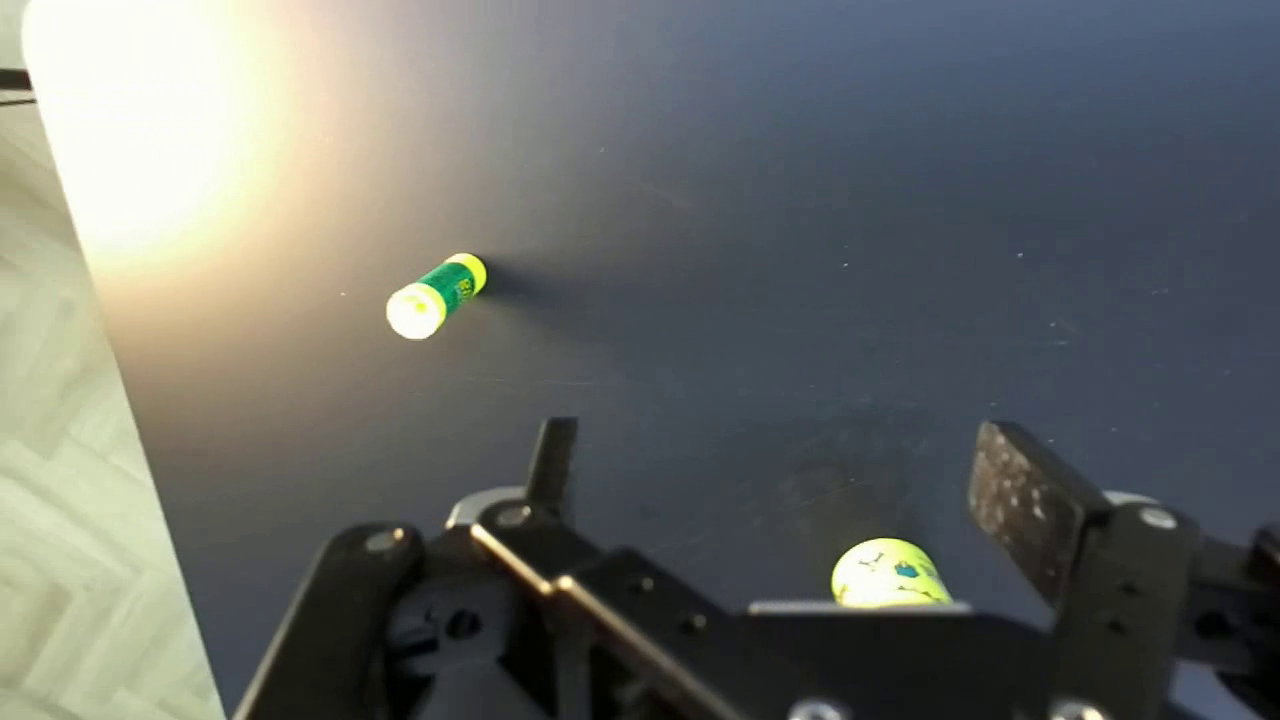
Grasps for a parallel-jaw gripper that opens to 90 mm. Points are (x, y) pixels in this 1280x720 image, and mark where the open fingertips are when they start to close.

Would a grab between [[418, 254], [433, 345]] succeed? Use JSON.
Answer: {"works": true}

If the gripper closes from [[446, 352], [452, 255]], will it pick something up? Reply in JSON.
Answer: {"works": true}

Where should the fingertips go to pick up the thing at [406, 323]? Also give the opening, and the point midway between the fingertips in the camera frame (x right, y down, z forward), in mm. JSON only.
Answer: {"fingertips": [[405, 268], [457, 333]], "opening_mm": 52, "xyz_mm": [-136, -40, 471]}

